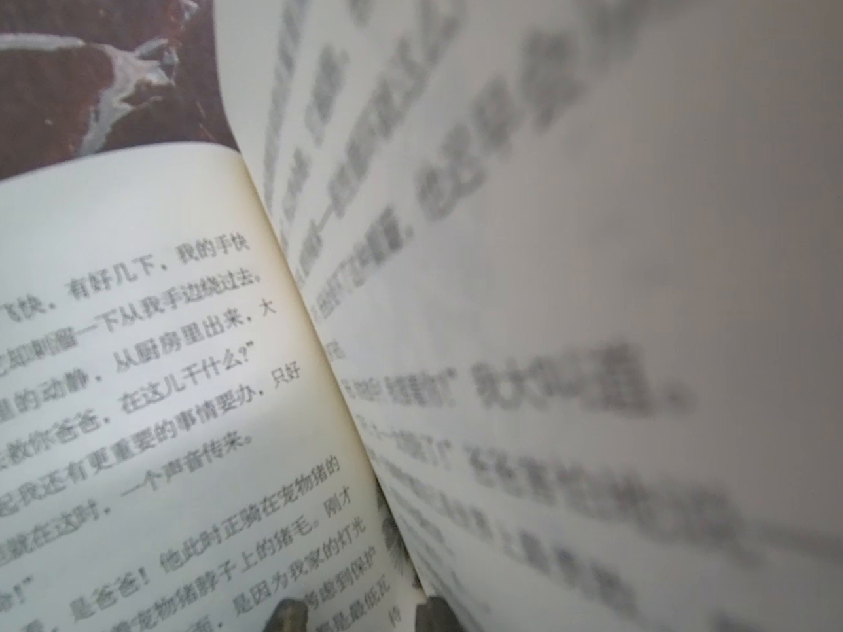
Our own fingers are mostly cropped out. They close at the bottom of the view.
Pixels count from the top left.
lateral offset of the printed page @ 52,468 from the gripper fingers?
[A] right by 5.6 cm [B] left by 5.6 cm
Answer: B
